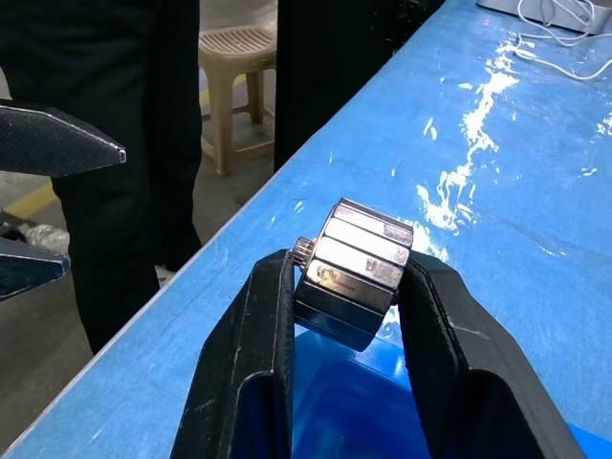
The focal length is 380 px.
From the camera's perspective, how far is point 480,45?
0.54m

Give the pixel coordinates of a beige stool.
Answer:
[235, 57]

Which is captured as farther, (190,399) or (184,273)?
(184,273)

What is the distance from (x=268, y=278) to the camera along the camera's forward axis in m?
0.08

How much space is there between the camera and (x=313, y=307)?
0.307 feet

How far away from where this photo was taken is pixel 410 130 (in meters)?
0.33

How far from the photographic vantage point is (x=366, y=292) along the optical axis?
8.9 centimetres

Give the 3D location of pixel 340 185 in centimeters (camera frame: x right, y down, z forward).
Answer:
(2.8, -3.2, 26.4)

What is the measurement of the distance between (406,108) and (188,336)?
29.9 centimetres

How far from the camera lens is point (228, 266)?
203 mm

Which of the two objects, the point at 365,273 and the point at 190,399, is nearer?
the point at 190,399

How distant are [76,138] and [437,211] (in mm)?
213

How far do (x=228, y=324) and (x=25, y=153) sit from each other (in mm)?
117

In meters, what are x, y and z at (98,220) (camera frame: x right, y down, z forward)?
(-0.294, -0.018, 0.546)

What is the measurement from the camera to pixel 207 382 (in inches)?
2.48

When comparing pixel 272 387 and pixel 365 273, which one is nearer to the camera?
pixel 272 387

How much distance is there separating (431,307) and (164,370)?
0.413ft

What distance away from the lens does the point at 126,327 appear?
17.1cm
